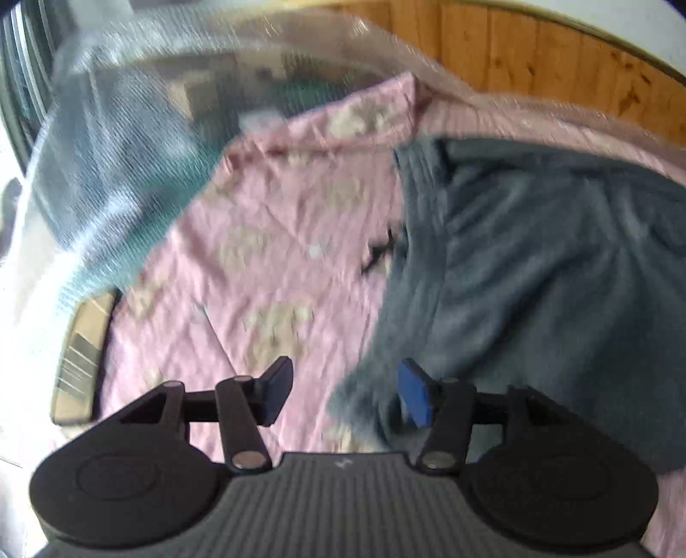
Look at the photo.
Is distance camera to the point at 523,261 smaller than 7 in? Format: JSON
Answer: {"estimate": false}
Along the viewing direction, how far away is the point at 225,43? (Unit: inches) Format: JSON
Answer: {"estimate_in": 15.3}
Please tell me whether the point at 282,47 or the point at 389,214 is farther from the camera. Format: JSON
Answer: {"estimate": "point at 282,47"}
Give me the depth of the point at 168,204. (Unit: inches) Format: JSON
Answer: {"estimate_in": 15.3}
